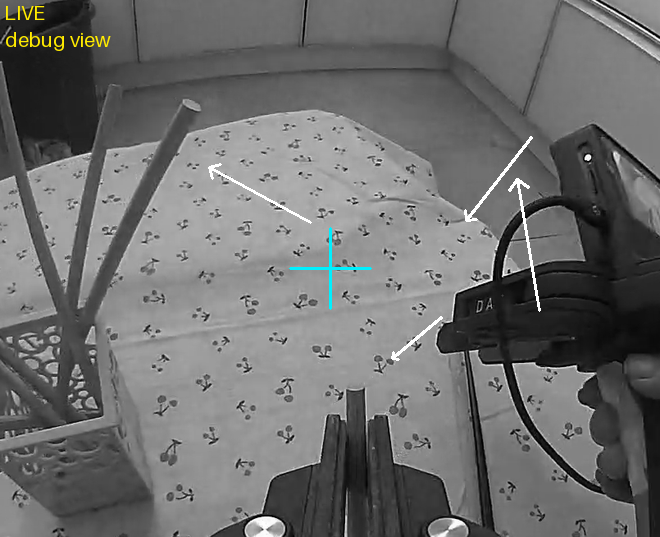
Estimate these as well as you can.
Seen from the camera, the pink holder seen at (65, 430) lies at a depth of 19 centimetres.
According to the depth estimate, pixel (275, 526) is 8 centimetres from the camera.
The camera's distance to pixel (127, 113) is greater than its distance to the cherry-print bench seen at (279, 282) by 67 centimetres.
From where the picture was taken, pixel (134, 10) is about 98 centimetres away.
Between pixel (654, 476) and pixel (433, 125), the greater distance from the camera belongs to pixel (433, 125).
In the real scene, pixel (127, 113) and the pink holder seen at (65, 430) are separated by 103 centimetres, point to point.
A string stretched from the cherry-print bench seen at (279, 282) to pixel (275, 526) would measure 31 centimetres.
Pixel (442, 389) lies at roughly 33 centimetres from the camera.
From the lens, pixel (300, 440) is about 30 centimetres away.
